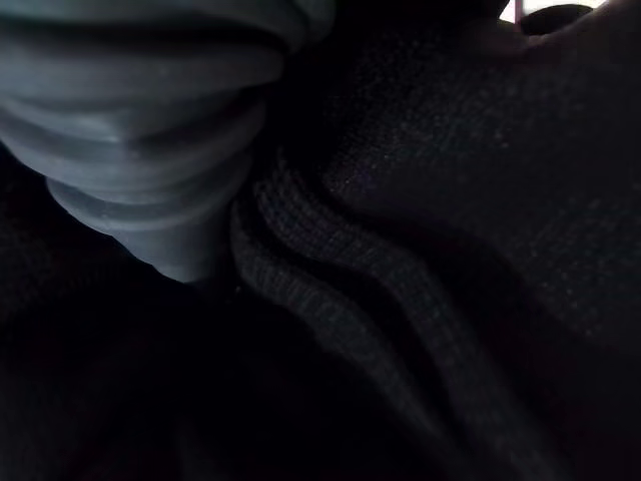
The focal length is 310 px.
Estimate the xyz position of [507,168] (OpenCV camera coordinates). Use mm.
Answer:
(39, -17, 62)

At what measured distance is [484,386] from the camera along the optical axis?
0.061m

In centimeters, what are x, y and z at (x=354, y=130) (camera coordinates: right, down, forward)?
(0.9, -2.3, 5.8)

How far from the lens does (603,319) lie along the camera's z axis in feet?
0.193

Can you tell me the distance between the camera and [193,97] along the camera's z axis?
52 millimetres

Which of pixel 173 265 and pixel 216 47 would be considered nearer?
pixel 216 47

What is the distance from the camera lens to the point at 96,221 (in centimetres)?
6.2

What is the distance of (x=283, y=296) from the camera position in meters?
0.069

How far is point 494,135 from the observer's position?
0.203 ft

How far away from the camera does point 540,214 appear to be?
60mm

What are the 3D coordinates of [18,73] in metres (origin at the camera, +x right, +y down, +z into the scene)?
(-0.041, -0.026, 0.045)

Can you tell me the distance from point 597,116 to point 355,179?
43 mm

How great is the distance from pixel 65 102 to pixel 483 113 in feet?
0.234

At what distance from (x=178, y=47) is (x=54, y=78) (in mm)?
18

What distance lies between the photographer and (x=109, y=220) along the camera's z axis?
0.061 m

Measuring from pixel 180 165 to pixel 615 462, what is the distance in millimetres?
101

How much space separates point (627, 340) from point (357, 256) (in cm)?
5.2

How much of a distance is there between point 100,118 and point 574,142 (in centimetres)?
8.1

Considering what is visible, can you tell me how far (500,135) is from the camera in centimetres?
6.2
